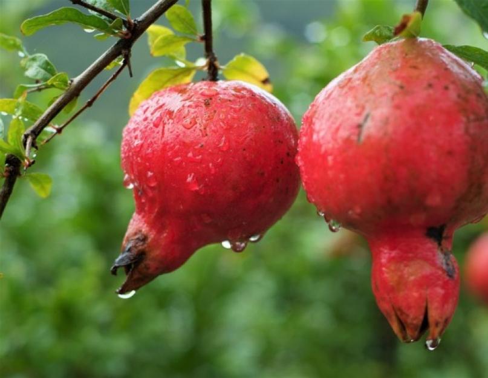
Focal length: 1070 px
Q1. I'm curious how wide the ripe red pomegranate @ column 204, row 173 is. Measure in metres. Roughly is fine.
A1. 0.07

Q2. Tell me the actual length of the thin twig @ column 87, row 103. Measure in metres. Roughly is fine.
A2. 0.05

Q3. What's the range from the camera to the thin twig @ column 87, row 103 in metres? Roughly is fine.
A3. 0.43

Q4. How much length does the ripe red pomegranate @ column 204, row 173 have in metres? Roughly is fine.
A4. 0.10

